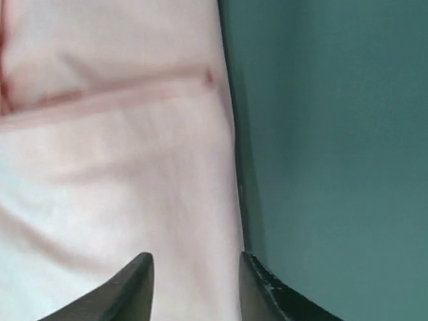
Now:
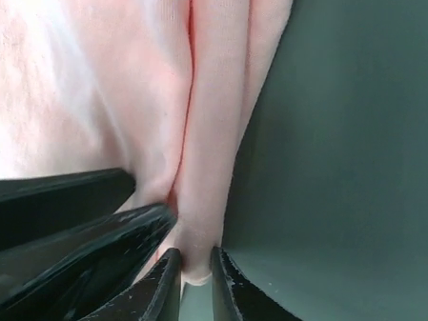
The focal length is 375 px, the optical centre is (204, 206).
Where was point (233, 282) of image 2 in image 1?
on the gripper
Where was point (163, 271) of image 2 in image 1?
on the gripper
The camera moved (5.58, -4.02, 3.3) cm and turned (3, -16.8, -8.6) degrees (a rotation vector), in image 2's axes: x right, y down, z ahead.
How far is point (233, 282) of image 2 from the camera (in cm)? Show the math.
In image 1: it moves with the camera, so can't triangulate
Depth ≈ 10.7 cm
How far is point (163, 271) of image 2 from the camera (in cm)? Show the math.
In image 1: it moves with the camera, so can't triangulate
Depth ≈ 11.6 cm
